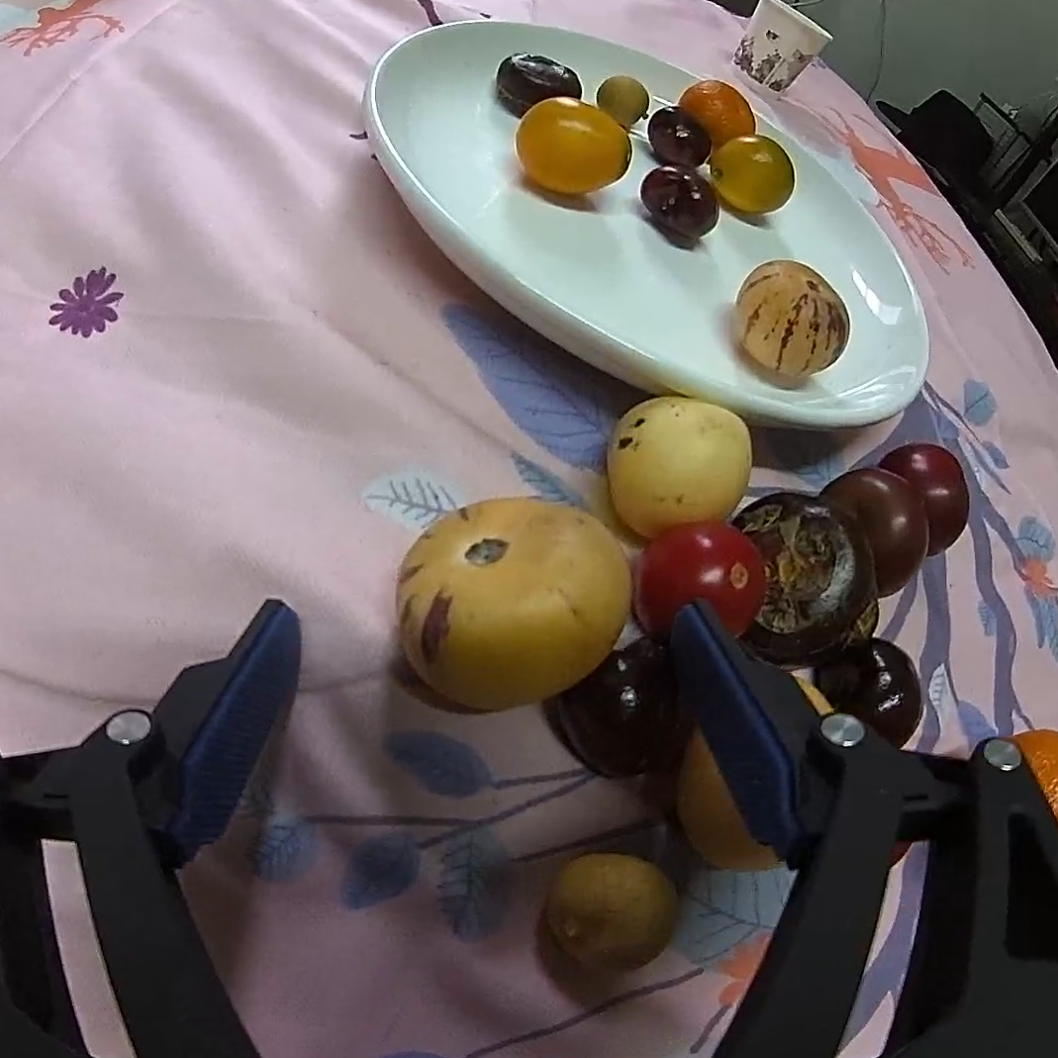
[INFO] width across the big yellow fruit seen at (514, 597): 0.043 m
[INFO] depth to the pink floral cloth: 0.141 m
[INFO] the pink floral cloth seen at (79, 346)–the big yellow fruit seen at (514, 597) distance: 0.135 m
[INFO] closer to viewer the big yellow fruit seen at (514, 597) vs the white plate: The big yellow fruit
